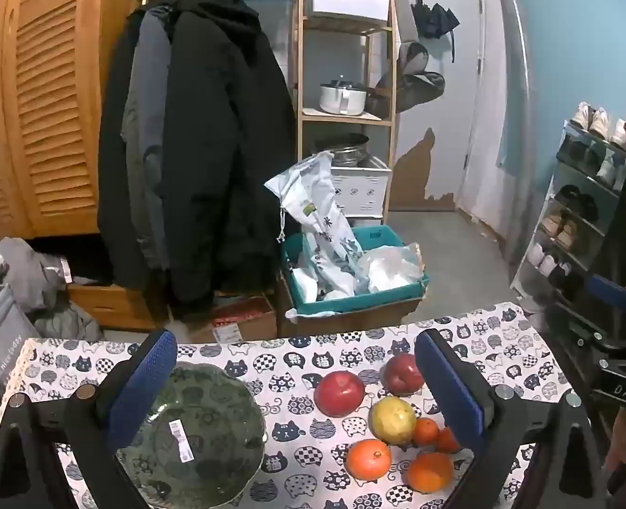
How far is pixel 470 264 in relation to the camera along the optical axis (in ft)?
4.693

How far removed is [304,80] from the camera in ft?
3.070

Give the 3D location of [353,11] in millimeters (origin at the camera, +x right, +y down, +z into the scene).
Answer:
(122, -642, 559)

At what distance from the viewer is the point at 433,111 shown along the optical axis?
1.529m

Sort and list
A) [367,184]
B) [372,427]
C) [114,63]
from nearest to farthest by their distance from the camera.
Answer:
[372,427] < [114,63] < [367,184]

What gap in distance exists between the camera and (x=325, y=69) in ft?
3.034

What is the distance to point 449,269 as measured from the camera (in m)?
1.387

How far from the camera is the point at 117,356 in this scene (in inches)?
16.58

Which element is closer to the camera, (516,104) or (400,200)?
(516,104)

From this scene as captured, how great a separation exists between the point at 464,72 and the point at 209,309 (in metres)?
1.945

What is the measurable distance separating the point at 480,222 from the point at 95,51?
2.174 metres

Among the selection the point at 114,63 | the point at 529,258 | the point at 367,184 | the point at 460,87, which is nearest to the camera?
the point at 114,63

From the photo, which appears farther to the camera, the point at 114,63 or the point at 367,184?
the point at 367,184

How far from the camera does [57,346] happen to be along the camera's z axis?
1.285 feet

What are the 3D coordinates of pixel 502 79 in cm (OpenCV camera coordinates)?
(121.6, -107.3, 126.7)

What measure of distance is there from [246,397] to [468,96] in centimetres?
200.8

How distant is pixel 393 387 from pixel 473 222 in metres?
1.745

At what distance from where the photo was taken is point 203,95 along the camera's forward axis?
0.496 m

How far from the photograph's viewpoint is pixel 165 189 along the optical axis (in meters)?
0.530

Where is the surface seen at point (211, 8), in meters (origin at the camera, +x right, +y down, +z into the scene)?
(-0.216, -0.552, 0.438)

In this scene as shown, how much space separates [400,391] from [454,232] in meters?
1.552

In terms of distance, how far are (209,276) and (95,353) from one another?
0.342 meters
